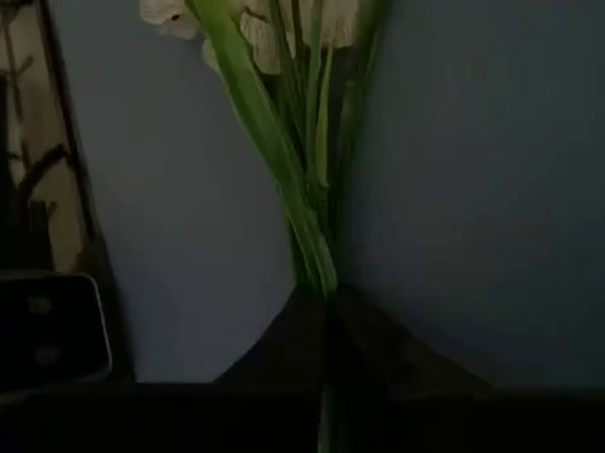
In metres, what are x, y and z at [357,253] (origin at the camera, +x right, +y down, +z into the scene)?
(0.012, 0.006, 0.091)

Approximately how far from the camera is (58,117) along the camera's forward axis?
0.491 feet

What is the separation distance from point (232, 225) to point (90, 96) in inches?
3.13

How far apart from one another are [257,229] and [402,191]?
0.04 meters

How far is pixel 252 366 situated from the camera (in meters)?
0.06

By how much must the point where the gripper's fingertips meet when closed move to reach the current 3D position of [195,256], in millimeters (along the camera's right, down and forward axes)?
(-37, -11, 5)

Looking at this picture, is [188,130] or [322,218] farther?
[188,130]

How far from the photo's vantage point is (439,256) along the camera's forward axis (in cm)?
8.1

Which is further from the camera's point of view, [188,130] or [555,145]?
[188,130]

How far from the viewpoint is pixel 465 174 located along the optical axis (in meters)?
0.08

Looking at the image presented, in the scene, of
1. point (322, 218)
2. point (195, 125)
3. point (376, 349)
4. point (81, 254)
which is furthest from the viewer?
point (81, 254)

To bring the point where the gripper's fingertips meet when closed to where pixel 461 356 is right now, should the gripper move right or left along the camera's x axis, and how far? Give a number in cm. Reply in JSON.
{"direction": "right", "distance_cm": 2.3}

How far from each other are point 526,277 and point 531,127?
0.088 ft

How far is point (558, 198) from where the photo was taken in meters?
0.07

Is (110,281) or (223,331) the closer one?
(223,331)

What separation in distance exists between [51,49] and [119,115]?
0.06 meters

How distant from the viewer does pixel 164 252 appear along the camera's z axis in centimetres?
12.0

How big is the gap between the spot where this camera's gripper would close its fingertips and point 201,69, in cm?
7.5

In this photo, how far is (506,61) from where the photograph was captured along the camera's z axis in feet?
0.25

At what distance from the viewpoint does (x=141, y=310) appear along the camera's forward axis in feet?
0.40

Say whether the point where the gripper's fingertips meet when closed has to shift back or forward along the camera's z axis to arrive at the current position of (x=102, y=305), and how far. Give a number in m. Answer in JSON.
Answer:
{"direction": "forward", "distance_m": 0.020}

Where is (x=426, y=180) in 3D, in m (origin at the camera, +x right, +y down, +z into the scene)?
(0.025, -0.009, 0.083)

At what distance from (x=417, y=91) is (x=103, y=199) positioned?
10.5 centimetres

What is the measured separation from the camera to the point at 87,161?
14.0 centimetres

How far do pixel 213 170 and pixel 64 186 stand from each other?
0.07 meters

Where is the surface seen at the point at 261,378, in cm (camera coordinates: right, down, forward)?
(-0.6, 2.2, 5.9)

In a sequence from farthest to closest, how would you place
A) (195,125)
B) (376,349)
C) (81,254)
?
1. (81,254)
2. (195,125)
3. (376,349)
